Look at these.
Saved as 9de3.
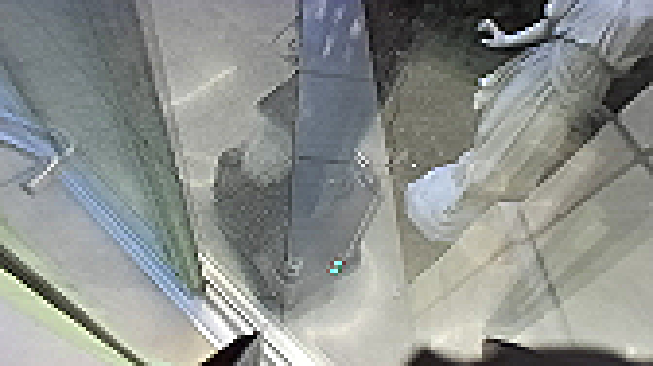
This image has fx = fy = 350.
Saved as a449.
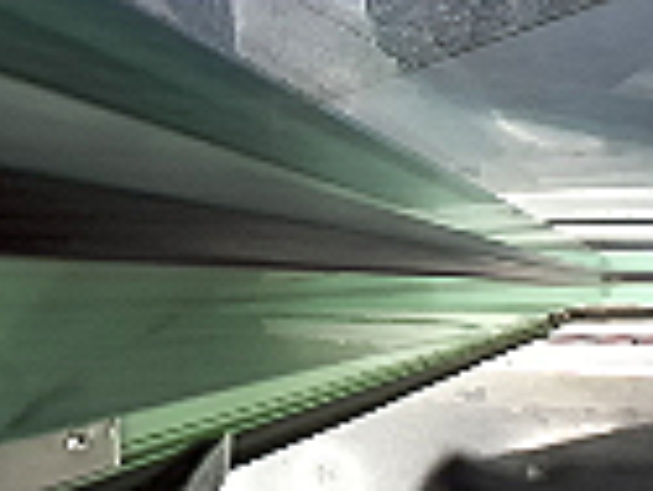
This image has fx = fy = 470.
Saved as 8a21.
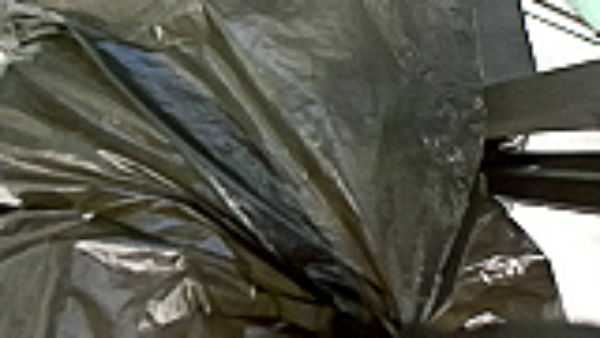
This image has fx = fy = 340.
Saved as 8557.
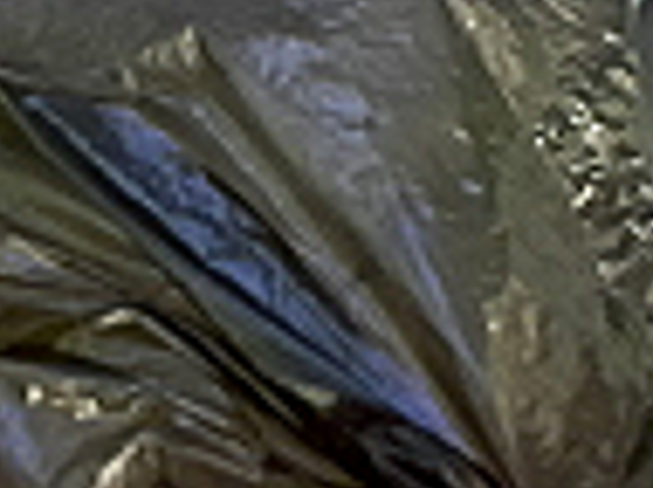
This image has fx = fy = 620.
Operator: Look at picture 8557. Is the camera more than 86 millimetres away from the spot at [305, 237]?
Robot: yes
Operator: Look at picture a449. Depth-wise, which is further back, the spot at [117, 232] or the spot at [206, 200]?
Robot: the spot at [206, 200]
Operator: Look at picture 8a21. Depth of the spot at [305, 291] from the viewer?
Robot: about 129 millimetres
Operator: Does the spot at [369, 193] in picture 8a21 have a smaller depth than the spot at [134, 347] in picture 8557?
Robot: yes
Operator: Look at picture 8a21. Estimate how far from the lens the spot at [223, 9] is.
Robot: about 127 millimetres
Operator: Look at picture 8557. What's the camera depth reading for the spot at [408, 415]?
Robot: about 116 millimetres
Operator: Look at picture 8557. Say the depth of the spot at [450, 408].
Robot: about 113 millimetres
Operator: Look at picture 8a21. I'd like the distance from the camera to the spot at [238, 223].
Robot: about 130 millimetres
